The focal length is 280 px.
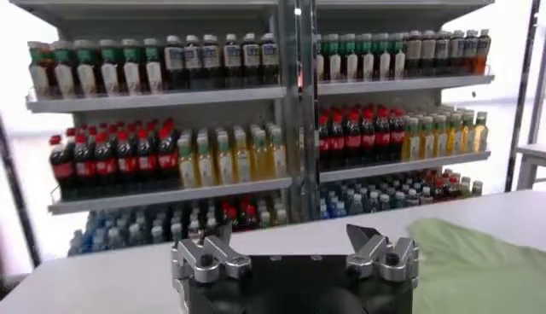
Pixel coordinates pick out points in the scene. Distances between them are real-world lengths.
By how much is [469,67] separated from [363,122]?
583 mm

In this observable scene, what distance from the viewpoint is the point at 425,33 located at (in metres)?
1.206

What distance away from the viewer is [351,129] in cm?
119.3

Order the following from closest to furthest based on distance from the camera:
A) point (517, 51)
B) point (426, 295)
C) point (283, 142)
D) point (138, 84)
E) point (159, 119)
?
point (426, 295), point (138, 84), point (283, 142), point (159, 119), point (517, 51)

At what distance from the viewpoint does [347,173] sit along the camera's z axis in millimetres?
1195

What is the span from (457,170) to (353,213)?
1.131 meters

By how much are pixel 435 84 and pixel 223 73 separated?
92.1cm

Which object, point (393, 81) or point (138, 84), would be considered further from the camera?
point (393, 81)

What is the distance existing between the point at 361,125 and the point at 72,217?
167.3 cm

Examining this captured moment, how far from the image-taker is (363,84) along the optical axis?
3.767ft

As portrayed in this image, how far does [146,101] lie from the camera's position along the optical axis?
100.5cm

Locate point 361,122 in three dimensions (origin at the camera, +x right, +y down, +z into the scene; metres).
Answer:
(0.386, -0.171, 1.230)

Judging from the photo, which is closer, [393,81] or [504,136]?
[393,81]

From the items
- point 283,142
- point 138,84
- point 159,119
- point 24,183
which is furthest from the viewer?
point 24,183

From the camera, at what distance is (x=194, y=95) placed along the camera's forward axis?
1.028 meters

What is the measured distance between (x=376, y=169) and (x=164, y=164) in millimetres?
872

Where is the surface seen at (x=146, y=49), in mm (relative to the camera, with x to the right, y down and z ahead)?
(-452, -401, 997)

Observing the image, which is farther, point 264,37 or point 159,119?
point 159,119

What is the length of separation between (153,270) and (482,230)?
0.636 m

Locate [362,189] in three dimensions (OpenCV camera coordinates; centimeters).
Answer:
(42.1, 13.3, 132.9)

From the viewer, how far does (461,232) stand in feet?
1.705

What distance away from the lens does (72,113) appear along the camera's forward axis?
1.257m

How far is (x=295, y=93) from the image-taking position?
40.37 inches
